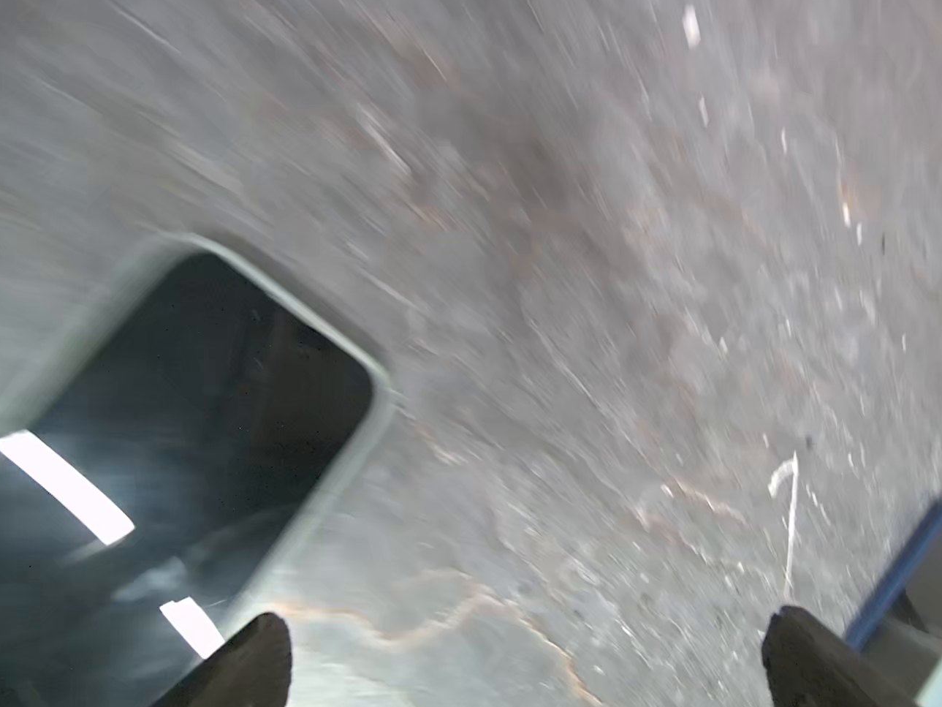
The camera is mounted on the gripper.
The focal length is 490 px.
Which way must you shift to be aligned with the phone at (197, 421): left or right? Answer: left
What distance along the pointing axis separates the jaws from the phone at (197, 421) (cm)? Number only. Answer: 5.6
